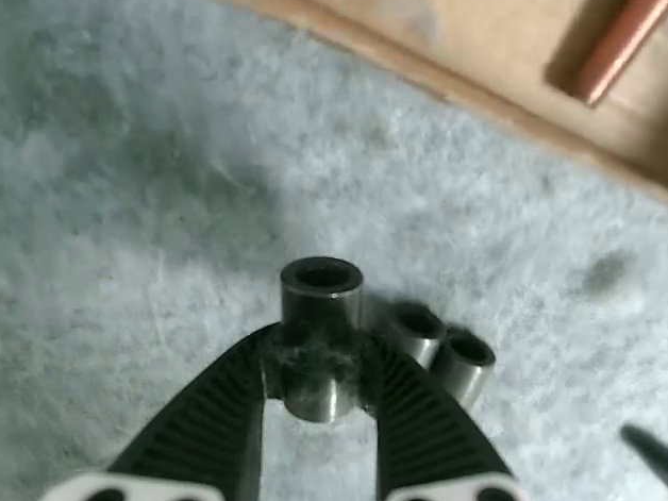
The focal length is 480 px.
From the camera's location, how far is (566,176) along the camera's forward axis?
12.6 cm

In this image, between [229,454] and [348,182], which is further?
[348,182]

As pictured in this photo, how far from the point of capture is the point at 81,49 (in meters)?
0.12

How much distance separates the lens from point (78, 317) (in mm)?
152

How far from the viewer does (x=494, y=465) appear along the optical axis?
0.08 m

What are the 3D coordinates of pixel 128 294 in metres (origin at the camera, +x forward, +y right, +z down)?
(0.148, -0.062, 0.013)

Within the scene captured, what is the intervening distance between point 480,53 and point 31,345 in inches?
6.24

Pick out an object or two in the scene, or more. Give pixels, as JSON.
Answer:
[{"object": "sleeve", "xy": [320, 287]}]

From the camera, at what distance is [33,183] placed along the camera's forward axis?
5.18 inches

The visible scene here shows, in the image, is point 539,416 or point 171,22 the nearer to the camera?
point 171,22

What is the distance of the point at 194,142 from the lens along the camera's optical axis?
12.6 cm

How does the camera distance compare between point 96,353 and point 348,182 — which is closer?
point 348,182

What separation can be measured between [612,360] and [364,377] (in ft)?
0.31

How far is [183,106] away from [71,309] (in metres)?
0.07

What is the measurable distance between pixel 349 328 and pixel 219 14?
77 mm

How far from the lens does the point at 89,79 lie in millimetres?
119

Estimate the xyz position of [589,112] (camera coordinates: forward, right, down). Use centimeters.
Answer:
(11.9, 6.4, -3.5)

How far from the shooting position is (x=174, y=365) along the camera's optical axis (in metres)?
0.16
